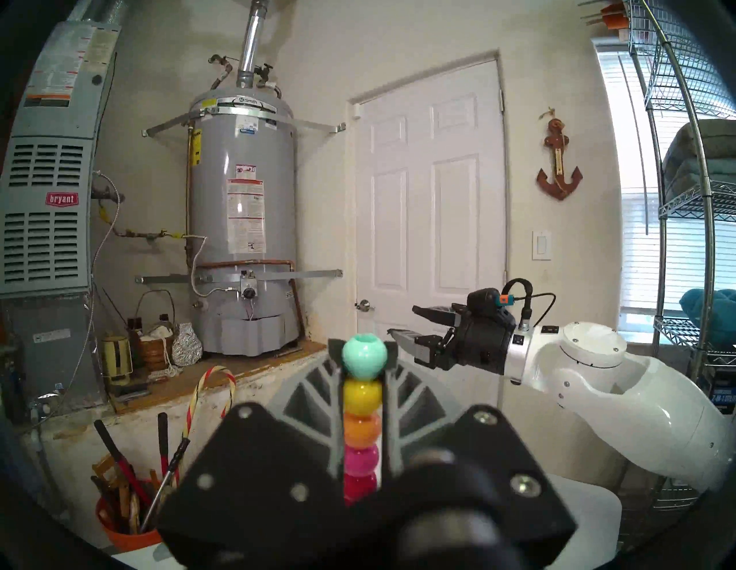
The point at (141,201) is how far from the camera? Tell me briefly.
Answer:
About 1.43 meters.
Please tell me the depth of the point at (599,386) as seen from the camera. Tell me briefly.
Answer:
Maybe 0.27 meters.
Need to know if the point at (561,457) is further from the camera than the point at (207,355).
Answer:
no
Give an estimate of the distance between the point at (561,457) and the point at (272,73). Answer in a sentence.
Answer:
My estimate is 2.95 meters.
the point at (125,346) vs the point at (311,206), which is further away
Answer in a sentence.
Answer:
The farther one is the point at (311,206).
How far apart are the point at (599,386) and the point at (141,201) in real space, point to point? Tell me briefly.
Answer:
Best guess: 2.04 meters.
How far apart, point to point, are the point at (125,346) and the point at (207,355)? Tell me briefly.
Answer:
Close to 0.47 meters.
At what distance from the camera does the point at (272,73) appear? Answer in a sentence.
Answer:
I'd estimate 1.92 meters.
